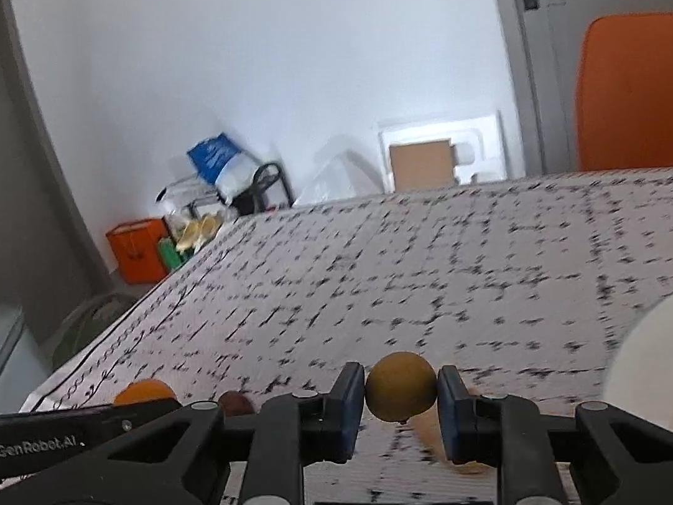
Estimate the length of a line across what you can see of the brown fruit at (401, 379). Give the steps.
Actual size ≈ 2.0 cm
Endpoints: (401, 352), (401, 421)
Size in the image = 421 - 352 = 69 px
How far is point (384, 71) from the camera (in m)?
1.636
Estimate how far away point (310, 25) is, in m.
1.600
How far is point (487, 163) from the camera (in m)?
1.683
